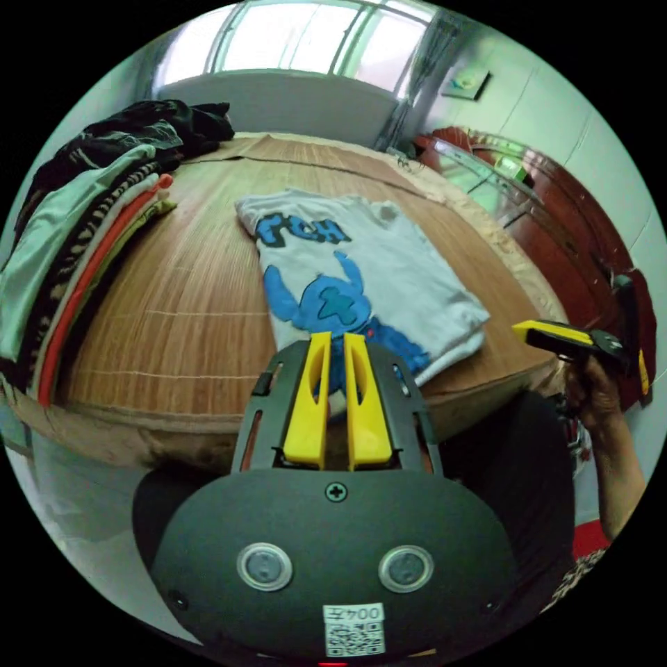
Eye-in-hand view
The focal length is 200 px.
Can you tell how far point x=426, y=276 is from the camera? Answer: 290mm.
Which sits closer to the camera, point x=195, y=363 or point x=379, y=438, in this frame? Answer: Point x=379, y=438.
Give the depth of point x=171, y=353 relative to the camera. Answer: 162mm.
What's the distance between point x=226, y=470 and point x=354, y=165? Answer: 1122mm.
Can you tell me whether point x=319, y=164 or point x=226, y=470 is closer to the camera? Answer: Point x=226, y=470.
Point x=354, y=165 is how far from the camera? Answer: 710mm.
